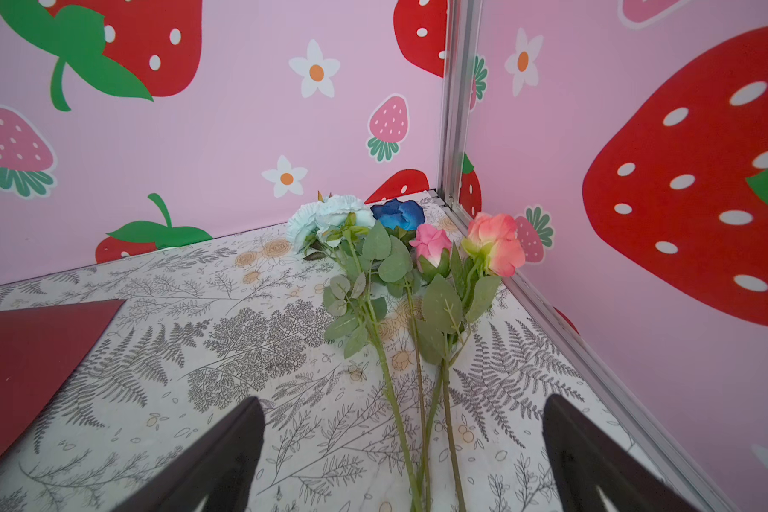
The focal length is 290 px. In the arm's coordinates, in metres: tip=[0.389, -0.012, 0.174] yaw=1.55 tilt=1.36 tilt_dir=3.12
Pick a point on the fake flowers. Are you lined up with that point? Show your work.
Fake flowers: pixel (389, 261)
Where the gripper would land if lowered straight down: below the picture
Gap right in the picture ≈ -0.016 m
Gap up in the picture ≈ 0.209 m
Picture right, in the arm's axes = (cos(yaw), sin(yaw)) = (cos(1.55), sin(1.55)) = (0.021, 1.000)
Picture up, in the arm's axes = (-sin(yaw), cos(yaw)) = (-1.000, 0.021)
Move = gap right · picture right + gap up · picture up = -0.016 · (0.021, 1.000) + 0.209 · (-1.000, 0.021) = (-0.209, -0.012) m
New position = tip + move = (0.389, -0.012) + (-0.209, -0.012) = (0.180, -0.024) m
Distance to move = √((-0.209)² + (-0.012)²) = 0.209 m
Lined up (within 0.02 m)? 0.209 ≥ 0.02, so no
